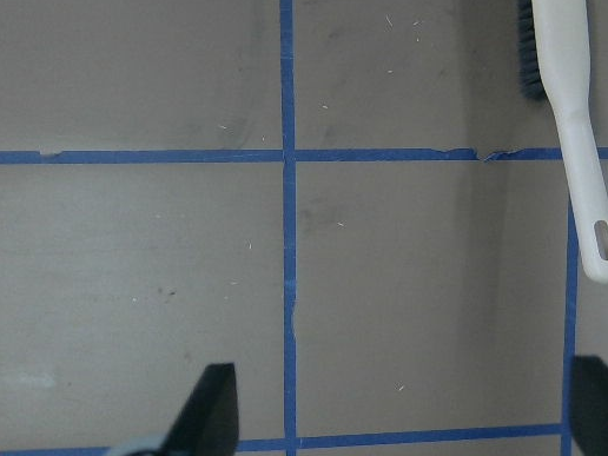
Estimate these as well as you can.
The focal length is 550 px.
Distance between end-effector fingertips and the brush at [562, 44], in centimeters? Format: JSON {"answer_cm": 30.8}
